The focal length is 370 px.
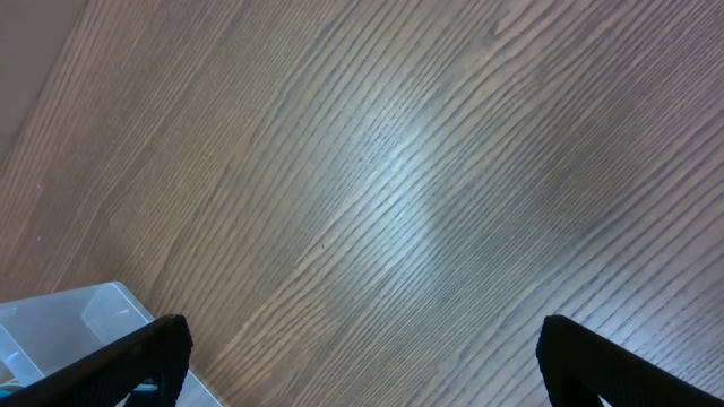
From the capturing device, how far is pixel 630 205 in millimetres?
281

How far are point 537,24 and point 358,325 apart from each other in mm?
301

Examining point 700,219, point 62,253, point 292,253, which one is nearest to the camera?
point 700,219

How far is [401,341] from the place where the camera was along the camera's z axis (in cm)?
33.9

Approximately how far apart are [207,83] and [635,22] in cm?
37.5

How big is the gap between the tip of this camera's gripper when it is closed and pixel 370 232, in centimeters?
24.5

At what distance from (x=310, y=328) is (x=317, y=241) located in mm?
88

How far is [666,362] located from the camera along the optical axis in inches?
11.12

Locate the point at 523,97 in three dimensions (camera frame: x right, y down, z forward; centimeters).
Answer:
(13.3, -8.4, 29.6)

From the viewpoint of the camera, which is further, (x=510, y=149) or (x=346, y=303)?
(x=346, y=303)

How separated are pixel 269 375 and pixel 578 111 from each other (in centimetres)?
37.9

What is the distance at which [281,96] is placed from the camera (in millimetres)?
353

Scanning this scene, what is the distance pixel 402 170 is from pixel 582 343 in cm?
25.7

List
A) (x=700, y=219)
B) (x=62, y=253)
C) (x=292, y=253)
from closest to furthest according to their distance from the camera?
(x=700, y=219)
(x=292, y=253)
(x=62, y=253)

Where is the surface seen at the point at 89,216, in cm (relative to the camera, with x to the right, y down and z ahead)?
(-31.9, 1.7, 43.1)

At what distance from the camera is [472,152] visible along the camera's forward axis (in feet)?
1.016

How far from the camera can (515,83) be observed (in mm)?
296

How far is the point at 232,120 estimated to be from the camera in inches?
14.53

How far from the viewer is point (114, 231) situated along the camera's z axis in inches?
16.65

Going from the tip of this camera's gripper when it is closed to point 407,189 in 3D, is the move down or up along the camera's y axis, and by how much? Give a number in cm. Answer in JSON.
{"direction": "up", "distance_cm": 4.6}

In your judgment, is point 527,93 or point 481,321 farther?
point 481,321

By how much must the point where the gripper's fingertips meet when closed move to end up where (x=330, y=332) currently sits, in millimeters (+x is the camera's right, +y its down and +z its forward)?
(-27, 93, 263)

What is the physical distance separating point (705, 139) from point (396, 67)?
0.238 m

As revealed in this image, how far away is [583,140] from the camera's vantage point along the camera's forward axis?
28.6 cm

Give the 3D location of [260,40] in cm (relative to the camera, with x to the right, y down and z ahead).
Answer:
(-9.5, -15.7, 35.4)

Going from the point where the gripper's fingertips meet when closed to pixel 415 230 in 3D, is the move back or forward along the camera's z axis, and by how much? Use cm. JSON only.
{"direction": "forward", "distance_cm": 23.3}

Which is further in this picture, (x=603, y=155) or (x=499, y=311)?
(x=499, y=311)
